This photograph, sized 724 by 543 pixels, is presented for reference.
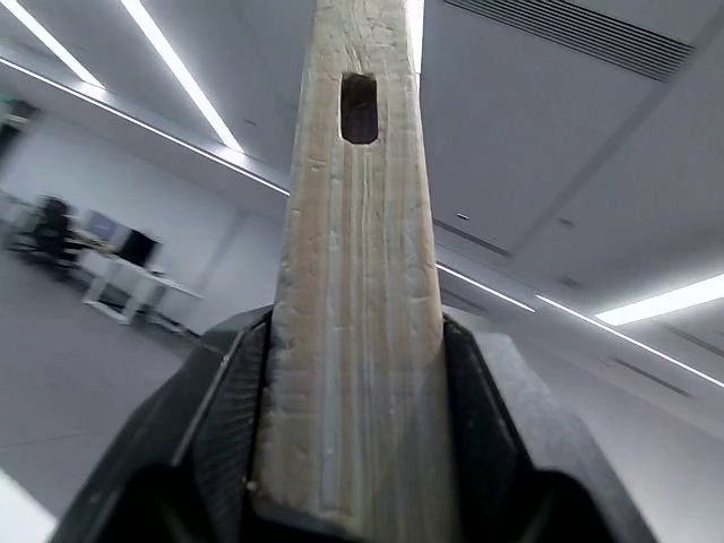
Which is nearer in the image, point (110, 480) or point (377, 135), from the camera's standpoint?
point (110, 480)

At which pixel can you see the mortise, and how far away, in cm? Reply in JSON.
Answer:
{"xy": [359, 108], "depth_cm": 11.1}

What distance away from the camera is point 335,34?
0.12 meters

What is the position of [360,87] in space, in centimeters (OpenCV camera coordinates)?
(0.0, -6.6, 11.2)

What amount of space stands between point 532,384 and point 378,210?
2.26 inches

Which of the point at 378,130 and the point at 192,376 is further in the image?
the point at 378,130

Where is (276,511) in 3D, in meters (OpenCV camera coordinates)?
(-0.017, 0.044, 0.068)

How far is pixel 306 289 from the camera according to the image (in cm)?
8.5

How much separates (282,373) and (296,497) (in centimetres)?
2.5

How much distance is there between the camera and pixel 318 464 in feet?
0.23

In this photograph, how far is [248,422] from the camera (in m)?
0.07

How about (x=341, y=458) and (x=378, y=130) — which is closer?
(x=341, y=458)

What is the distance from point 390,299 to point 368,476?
39 mm

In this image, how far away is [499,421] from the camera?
57 mm

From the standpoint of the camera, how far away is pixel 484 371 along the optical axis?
0.06 meters

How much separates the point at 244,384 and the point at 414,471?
3.8 cm

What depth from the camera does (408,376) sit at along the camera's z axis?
0.08m

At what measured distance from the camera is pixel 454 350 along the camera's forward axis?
0.248ft
